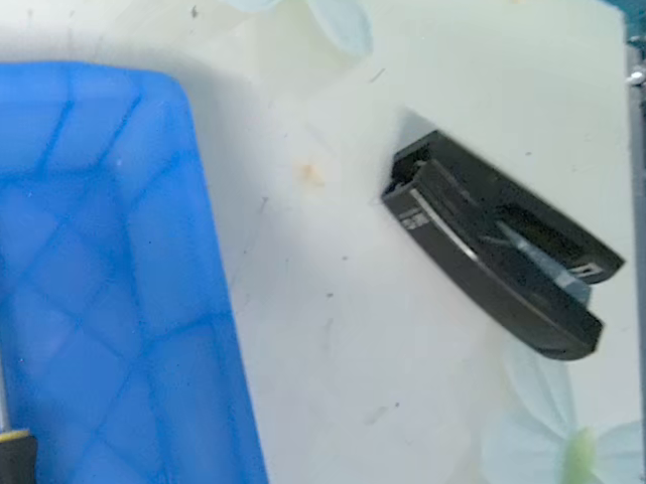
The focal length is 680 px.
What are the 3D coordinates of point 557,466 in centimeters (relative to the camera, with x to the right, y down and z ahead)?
(9.0, 8.5, 34.2)

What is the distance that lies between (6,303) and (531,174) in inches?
10.64

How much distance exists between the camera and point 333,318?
29.8 cm

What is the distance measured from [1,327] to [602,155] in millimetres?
328

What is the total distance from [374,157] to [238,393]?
0.529ft

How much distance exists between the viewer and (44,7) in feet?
0.853

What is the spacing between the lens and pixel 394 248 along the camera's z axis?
0.325m

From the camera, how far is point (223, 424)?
0.665 feet

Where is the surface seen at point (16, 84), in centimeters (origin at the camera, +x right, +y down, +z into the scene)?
(-8.9, -4.3, 18.3)

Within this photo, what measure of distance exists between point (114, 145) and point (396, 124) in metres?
0.158

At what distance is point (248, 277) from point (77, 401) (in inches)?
3.31

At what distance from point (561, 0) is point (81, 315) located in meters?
0.340

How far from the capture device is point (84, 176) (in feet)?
0.803

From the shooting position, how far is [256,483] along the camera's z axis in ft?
0.646

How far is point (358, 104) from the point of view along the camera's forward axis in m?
0.338

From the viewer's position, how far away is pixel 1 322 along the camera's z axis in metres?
0.218

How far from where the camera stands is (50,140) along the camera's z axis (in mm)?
214

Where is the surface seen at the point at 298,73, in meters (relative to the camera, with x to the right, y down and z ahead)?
(-0.012, -0.074, 0.323)
